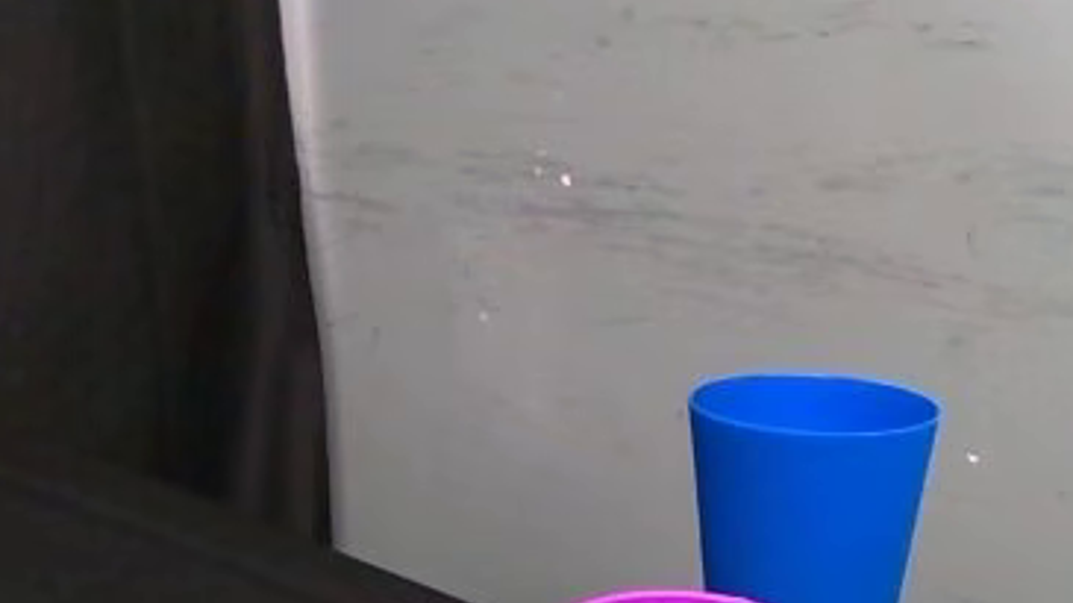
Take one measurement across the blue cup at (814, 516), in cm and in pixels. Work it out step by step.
Actual span: about 5.4 cm
Edge pixels: (696, 491), (911, 538)
Apparent span = sqrt((911 - 696)^2 + (538 - 491)^2) = 220 px
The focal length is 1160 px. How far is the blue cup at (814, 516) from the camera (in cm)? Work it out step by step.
Distance = focal length * actual span / apparent span = 1160 * 5.4 / 220 = 28.5 cm
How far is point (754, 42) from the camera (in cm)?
73.8
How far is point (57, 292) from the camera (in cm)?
89.0
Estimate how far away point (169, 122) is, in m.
0.934
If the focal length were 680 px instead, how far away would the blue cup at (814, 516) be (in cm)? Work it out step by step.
Distance = focal length * actual span / apparent span = 680 * 5.4 / 220 = 16.7 cm
